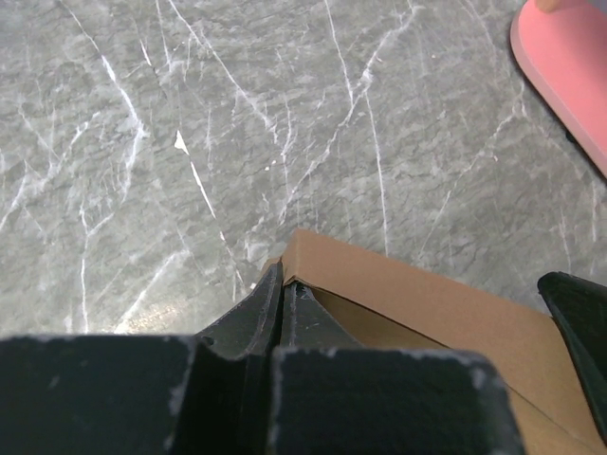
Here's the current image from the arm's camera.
Calculate the distance from the surface at (x=418, y=117) to the surface at (x=542, y=183). (in mm) Digits only. 177
Looking at this photo, what's the depth of the surface at (x=110, y=195) (mm)? Digits only. 346
Let me know how far beyond the surface at (x=561, y=316) the surface at (x=418, y=117) sits along the viewing direction. (in mm) Digits only. 258
Which of these is closer to the viewer: the surface at (x=542, y=183) or the surface at (x=242, y=161)? surface at (x=242, y=161)
Please report the distance between the lens and the surface at (x=381, y=81). (in mm) Digits only. 445
